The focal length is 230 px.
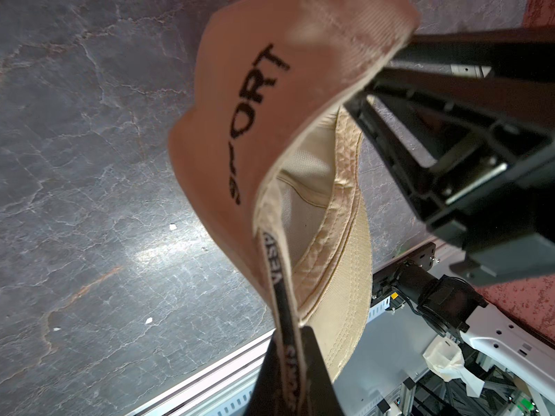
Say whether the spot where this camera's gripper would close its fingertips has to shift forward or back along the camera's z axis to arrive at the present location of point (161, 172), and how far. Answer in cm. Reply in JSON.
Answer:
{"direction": "forward", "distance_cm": 14.6}

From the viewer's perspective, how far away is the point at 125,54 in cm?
20.0

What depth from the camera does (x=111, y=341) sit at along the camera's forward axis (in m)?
0.28

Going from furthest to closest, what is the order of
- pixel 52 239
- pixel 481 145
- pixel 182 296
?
pixel 182 296
pixel 52 239
pixel 481 145

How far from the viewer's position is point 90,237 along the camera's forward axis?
0.24 metres

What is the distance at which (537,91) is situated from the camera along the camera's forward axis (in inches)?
2.86

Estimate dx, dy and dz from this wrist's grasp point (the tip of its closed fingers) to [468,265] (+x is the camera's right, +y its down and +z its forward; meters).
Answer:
(0.079, -0.026, 0.004)

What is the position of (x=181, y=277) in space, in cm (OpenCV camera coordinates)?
(-11.4, 7.8, 28.9)

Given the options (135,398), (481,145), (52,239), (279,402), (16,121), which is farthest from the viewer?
(135,398)

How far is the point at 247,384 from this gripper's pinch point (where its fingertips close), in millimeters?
389

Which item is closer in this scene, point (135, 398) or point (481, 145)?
point (481, 145)

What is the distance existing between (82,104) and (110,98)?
0.067 feet

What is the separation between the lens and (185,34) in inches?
8.31

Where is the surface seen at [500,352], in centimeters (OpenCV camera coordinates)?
(31.4, 19.0, 31.0)

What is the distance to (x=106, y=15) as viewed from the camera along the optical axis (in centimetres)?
18.8

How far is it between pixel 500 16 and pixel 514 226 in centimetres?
50.9

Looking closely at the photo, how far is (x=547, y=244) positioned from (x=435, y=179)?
0.04m

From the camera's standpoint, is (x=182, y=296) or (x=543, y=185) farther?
(x=182, y=296)

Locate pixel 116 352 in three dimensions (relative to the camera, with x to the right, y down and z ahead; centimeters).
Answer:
(-18.7, 15.8, 28.7)

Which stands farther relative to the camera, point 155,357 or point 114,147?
point 155,357

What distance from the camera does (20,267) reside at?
0.22 meters

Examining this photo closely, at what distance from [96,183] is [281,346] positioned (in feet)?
0.76

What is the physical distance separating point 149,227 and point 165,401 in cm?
25.5

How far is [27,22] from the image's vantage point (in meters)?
0.17

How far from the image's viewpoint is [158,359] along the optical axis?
31.4 centimetres

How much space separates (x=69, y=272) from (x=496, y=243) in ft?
1.07

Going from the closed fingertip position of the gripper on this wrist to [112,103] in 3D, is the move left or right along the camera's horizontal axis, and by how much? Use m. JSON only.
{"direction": "left", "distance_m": 0.146}
